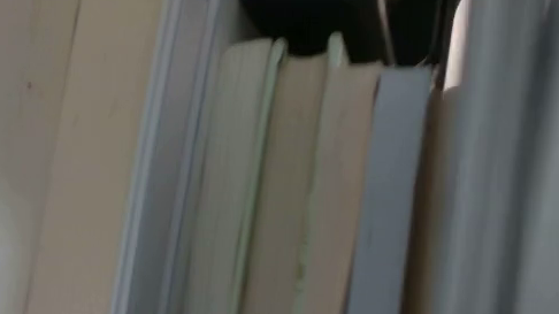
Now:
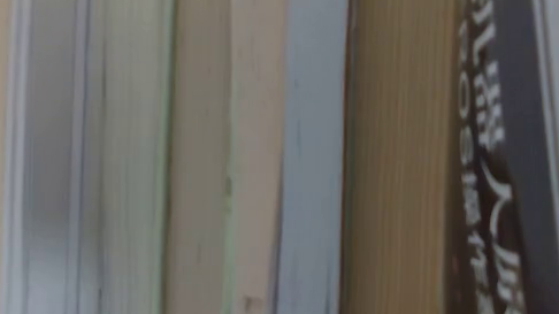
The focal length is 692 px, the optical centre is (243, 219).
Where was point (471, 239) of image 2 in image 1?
moved
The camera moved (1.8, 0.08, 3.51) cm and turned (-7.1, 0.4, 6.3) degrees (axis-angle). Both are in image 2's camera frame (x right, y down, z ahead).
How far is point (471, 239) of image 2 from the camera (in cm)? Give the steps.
In image 1: it moved, so can't triangulate
Estimated depth ≈ 11.7 cm
